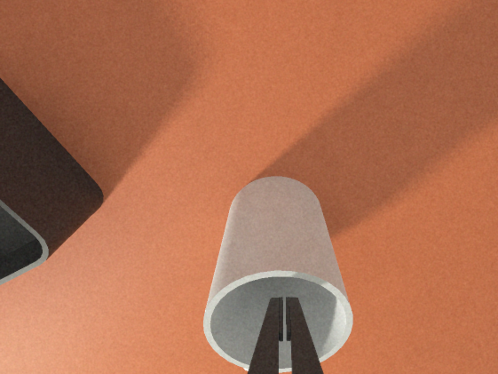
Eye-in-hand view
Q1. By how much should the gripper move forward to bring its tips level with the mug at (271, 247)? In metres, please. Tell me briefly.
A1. 0.018 m ahead.

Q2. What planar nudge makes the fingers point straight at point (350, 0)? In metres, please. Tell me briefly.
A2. Approximately 0.034 m right and 0.107 m up.

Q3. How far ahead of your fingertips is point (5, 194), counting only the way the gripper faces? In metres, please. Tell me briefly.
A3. About 0.038 m, forward only.

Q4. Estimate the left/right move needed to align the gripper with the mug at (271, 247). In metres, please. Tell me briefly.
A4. It comes to 0.005 m left.

